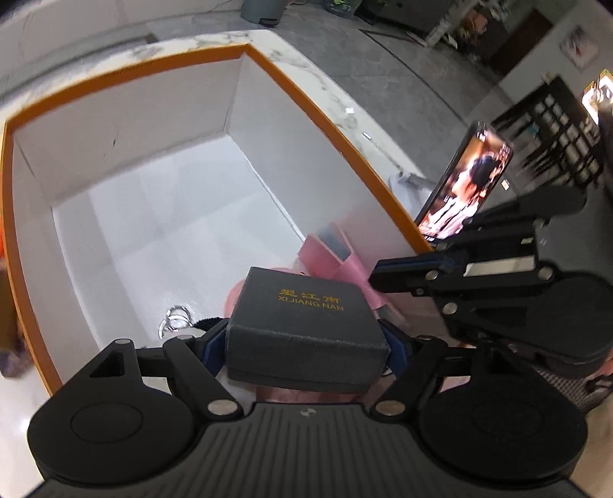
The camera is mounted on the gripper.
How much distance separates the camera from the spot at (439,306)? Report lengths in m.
0.133m
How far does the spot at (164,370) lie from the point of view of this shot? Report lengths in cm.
8.3cm
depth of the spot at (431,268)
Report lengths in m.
0.154m
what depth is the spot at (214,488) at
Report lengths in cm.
3.5cm
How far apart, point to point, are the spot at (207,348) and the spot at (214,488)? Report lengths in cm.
7.0cm
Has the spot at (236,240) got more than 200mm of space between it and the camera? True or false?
true
